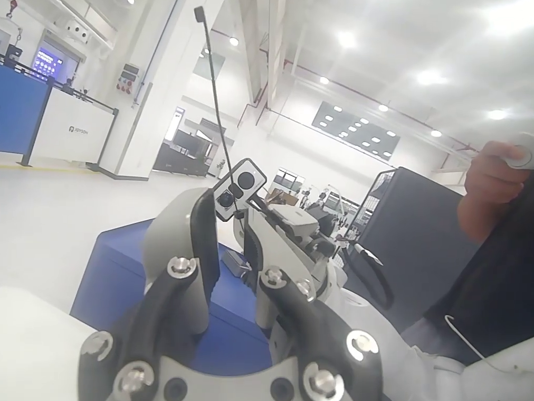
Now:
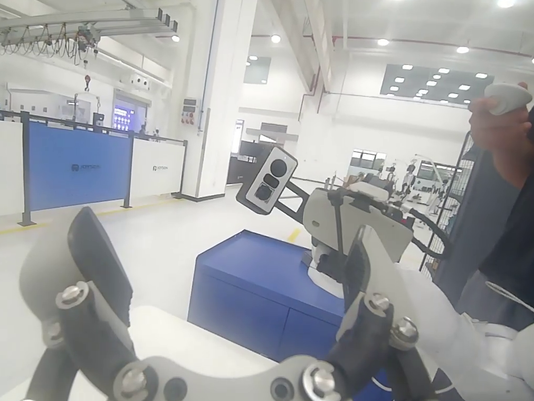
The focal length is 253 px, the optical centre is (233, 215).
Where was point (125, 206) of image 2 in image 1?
[23, 163]
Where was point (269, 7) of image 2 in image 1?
[236, 7]
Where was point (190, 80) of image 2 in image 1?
[137, 47]
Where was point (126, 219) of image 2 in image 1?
[21, 179]
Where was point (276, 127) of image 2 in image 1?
[215, 127]
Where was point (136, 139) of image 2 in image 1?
[56, 89]
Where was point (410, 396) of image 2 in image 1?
on the gripper
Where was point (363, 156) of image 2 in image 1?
[285, 176]
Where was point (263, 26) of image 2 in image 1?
[225, 25]
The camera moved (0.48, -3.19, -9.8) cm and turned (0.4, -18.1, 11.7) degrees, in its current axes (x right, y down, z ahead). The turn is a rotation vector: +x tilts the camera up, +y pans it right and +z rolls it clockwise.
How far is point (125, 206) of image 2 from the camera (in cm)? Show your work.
Match in image 1: (23, 163)
Lens distortion: too large to triangulate
Estimated depth ≈ 379.9 cm
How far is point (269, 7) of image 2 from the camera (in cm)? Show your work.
Match in image 1: (236, 7)
Lens distortion: too large to triangulate
Estimated depth ≈ 525.5 cm
